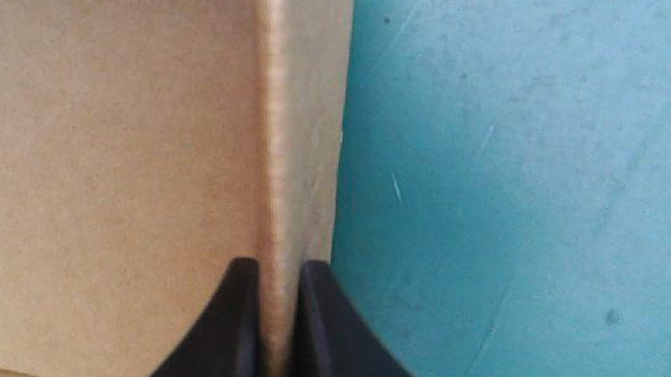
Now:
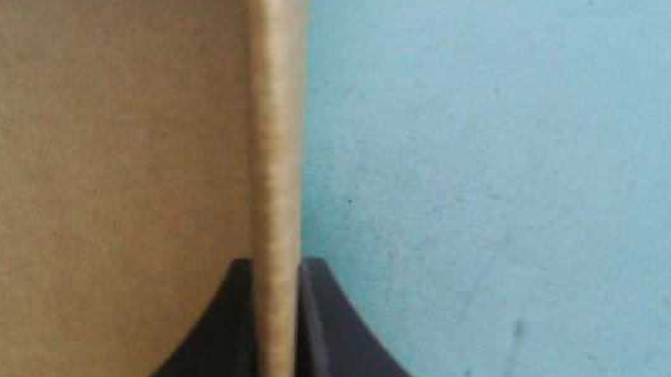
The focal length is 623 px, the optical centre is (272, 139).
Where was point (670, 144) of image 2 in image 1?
out of view
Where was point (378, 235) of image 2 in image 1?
[441, 82]
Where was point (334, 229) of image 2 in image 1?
[359, 76]
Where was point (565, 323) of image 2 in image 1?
out of view
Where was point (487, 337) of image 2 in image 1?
[647, 254]
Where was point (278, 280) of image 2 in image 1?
moved
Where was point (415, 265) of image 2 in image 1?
[511, 131]
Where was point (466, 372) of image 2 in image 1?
[604, 314]
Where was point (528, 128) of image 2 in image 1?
out of view
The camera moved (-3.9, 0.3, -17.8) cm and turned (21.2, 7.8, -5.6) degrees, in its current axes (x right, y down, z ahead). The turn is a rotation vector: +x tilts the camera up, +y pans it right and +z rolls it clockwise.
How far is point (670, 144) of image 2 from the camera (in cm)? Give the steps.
Same point in image 1: out of view, so can't triangulate
Depth by eye ≈ 38.1 cm
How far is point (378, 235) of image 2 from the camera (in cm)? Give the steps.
Same point in image 1: (441, 82)
Lens distortion: small
With the camera's turn undone = (441, 82) rotated by (-21.2, -7.8, 5.6) degrees = (350, 329)
Shift in y = 329 − 235 = 94 px
Pixels from centre = 329 − 139 = 190 px
Depth = (focal length × move down − pixels from centre × move ahead) ÷ shift = (623 × 0.3 − 190 × (-17.8)) ÷ 94 = (186.9 − (-3382)) ÷ 94 = 3568.9 ÷ 94 = 38.0 cm
